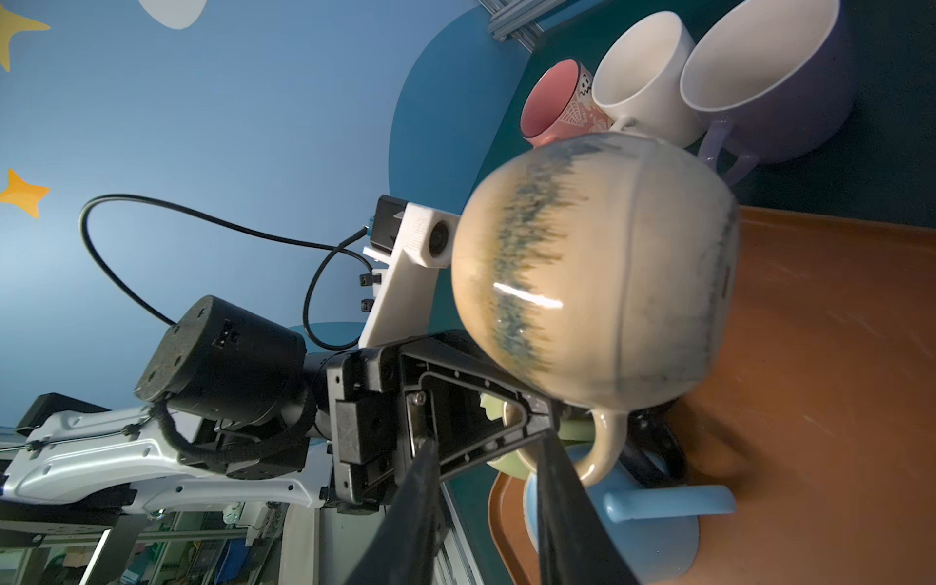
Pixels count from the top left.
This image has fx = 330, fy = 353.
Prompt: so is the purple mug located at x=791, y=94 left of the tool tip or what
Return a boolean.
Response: False

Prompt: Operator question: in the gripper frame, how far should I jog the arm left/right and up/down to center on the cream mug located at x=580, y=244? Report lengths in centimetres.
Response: Right: 3.0 centimetres, up: 5.4 centimetres

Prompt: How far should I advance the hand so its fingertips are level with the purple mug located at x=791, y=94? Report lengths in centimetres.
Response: 17.9 centimetres

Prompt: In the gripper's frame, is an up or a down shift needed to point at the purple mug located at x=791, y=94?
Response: Up

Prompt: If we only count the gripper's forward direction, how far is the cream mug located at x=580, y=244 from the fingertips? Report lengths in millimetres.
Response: 23 millimetres

